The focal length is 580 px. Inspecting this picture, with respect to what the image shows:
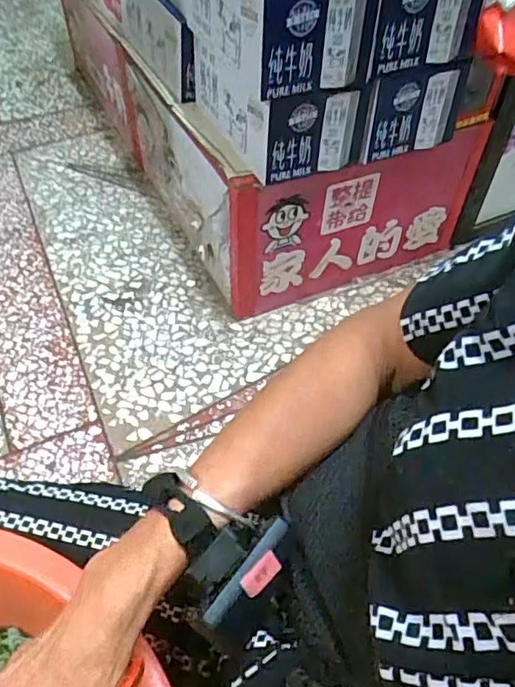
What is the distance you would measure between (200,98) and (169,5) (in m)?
0.170

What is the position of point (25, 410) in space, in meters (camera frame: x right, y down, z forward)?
(-0.407, 0.116, 0.999)

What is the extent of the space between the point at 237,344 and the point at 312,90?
47.1cm

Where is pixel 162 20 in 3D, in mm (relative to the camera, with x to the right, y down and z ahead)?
(-170, -574, 1039)

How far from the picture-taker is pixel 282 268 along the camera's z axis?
109.5cm

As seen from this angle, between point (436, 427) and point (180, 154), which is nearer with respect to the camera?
point (436, 427)

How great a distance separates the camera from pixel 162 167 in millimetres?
1286

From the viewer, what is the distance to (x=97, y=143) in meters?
1.579

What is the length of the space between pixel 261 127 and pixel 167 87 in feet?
1.300

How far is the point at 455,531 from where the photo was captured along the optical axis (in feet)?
0.617

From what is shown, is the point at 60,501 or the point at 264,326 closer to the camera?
the point at 60,501

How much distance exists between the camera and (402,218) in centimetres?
117.4

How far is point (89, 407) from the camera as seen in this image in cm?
100.5

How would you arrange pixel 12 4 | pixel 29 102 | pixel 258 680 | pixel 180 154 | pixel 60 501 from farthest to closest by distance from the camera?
pixel 12 4 → pixel 29 102 → pixel 180 154 → pixel 60 501 → pixel 258 680

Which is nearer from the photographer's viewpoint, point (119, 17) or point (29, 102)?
point (119, 17)

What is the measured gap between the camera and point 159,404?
3.324ft

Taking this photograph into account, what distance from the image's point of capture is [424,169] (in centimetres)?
107.7

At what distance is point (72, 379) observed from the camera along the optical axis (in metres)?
1.045

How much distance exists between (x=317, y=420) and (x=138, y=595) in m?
0.132

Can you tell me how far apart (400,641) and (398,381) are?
0.539 feet

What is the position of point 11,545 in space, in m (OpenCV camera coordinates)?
(-0.176, 0.144, 0.405)

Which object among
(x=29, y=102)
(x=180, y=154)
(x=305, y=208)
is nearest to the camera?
(x=305, y=208)

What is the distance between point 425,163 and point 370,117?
19.3 centimetres
